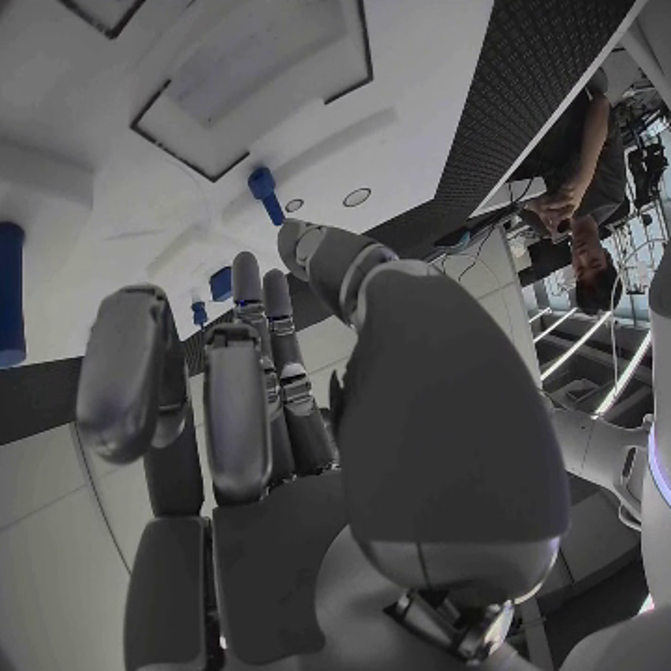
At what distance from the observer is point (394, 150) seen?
5.65 inches

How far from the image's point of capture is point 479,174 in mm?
251

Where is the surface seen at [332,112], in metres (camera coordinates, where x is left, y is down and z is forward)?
(0.002, -0.081, 0.096)

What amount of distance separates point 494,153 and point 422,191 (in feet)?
0.314

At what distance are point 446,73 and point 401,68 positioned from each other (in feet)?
0.099

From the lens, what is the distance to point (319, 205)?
0.563 ft

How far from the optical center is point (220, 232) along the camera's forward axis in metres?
0.146

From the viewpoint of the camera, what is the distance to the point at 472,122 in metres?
0.149

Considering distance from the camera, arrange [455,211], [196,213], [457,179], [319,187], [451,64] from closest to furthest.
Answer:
1. [451,64]
2. [196,213]
3. [319,187]
4. [457,179]
5. [455,211]

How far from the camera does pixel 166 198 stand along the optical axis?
9.7 centimetres

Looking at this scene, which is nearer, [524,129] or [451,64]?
[451,64]

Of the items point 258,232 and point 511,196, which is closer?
point 258,232

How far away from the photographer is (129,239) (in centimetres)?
10.3

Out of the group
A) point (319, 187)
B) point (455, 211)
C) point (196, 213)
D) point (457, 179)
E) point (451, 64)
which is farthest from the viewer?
point (455, 211)

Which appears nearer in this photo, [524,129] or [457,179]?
[524,129]

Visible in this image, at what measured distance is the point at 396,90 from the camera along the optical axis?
9.5 centimetres

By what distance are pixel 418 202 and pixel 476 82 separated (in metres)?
0.140

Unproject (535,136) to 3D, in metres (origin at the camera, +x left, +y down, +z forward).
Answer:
(-0.220, -0.174, 0.187)

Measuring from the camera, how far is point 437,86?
99mm

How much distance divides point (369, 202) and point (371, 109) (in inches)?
3.94

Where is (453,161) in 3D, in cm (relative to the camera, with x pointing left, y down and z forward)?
(-11.4, -13.5, 20.3)

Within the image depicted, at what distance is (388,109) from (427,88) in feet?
0.076

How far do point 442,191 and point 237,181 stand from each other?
250 millimetres
